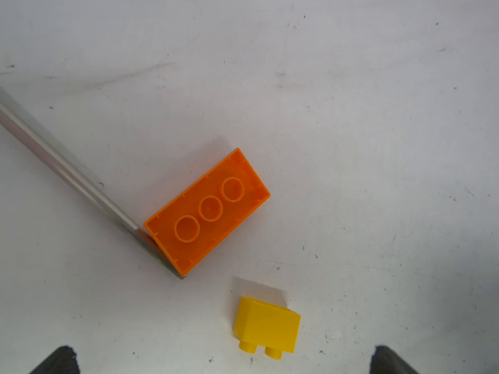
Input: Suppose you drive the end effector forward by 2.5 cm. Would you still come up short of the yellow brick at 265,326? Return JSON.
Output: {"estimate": true}
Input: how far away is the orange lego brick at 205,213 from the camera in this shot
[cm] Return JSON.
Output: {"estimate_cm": 15.2}
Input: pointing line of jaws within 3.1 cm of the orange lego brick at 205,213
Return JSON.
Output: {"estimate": true}
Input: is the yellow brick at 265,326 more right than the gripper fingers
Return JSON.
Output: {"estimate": true}
